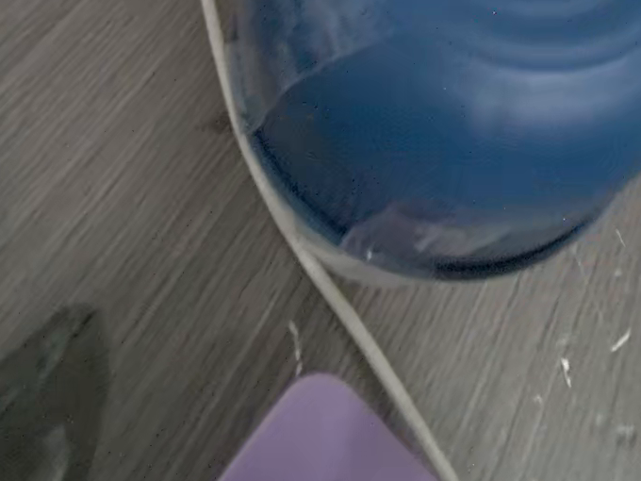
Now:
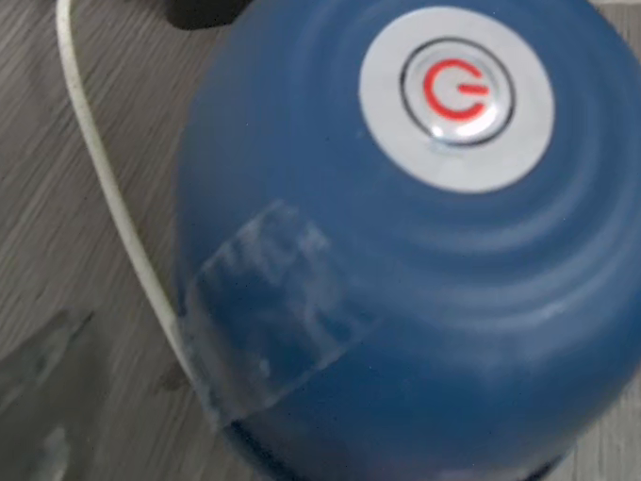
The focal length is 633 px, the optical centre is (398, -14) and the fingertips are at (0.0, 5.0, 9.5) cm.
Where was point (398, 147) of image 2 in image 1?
out of view
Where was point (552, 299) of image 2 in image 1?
[556, 69]
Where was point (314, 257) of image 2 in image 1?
out of view
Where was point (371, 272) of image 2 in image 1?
out of view
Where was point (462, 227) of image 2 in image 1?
out of view
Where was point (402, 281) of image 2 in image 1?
[419, 9]
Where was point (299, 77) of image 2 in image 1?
out of view
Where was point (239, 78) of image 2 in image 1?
out of view
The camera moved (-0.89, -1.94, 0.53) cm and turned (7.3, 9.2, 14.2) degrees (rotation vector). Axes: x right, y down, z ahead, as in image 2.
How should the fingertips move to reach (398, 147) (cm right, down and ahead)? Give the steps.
Same point in image 1: out of view, so can't triangulate
Estimated depth ≈ 8.5 cm
Right of the camera ≈ 0.0 cm
Down from the camera ≈ 2.0 cm
From the fingertips = (right, down, depth) - fingertips = (0.0, 2.0, 8.5) - (0.0, 5.0, 9.5) = (0.0, -3.0, -1.0) cm
Between the fingers? no
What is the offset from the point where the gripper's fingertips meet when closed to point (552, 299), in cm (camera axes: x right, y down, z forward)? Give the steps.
Same point in image 1: (556, 69)
Lens distortion: small, but non-square pixels can throw off triangulation
Estimated depth ≈ 8.1 cm
Right of the camera ≈ 2.0 cm
Down from the camera ≈ 3.8 cm
From the fingertips = (right, down, depth) - fingertips = (2.0, 3.8, 8.1) - (0.0, 5.0, 9.5) = (2.0, -1.2, -1.4) cm
Between the fingers? maybe
